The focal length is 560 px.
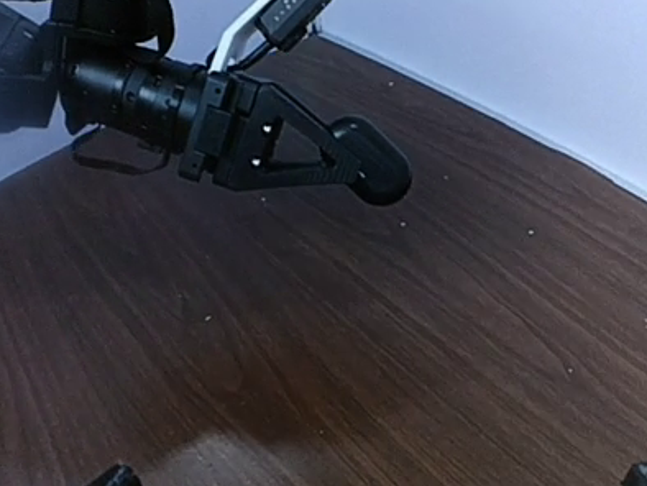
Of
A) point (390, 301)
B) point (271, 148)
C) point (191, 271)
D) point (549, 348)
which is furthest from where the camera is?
point (191, 271)

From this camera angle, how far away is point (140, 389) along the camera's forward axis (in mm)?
416

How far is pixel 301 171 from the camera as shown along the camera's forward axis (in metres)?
0.340

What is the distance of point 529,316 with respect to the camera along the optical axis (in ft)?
1.430

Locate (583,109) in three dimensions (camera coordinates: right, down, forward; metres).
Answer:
(0.293, -0.150, 0.568)

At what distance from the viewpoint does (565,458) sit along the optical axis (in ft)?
1.131

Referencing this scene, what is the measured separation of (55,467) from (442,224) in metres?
0.401

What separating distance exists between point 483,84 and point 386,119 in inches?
5.48

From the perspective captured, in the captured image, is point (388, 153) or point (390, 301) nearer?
point (388, 153)

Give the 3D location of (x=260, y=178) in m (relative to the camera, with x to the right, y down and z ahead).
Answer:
(-0.038, -0.039, 0.335)

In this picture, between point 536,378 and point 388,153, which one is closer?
point 388,153

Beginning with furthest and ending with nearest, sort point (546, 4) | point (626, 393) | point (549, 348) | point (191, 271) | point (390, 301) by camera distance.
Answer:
point (546, 4)
point (191, 271)
point (390, 301)
point (549, 348)
point (626, 393)

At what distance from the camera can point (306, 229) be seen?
20.85 inches

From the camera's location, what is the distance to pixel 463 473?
348mm

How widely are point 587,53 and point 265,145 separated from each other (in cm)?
40.3

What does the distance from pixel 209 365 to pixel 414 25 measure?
1.737ft

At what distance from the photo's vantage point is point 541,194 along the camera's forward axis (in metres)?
0.540

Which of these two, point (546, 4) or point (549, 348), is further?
point (546, 4)

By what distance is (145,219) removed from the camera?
558mm

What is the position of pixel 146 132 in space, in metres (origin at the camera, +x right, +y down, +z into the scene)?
(-0.114, -0.069, 0.340)

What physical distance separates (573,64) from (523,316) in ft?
0.994

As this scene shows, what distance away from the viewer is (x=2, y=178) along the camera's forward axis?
2.167ft

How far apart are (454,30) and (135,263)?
1.565 ft
